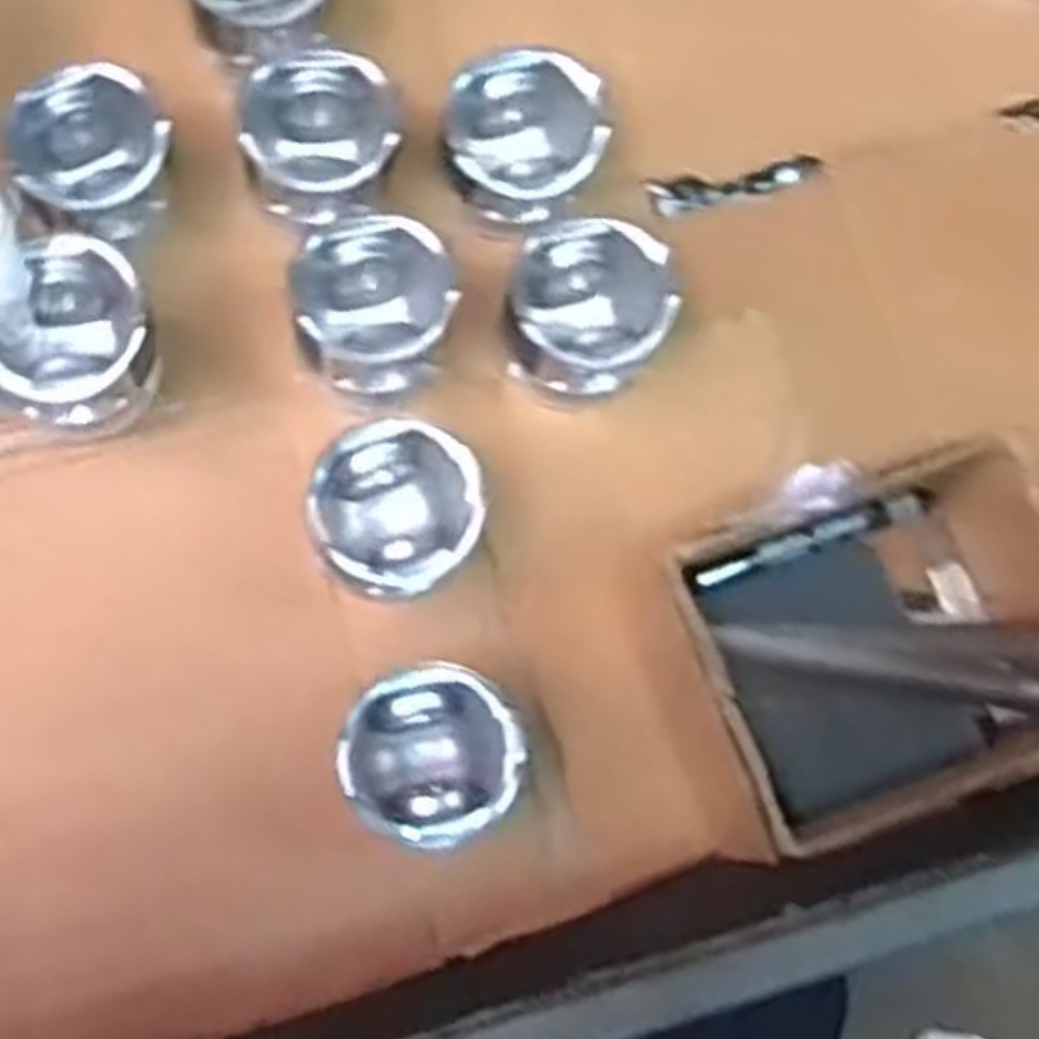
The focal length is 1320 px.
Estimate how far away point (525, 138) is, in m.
0.688
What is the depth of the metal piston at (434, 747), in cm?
63.4
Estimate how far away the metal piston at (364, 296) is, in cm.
69.4
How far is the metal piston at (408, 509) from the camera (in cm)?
66.2
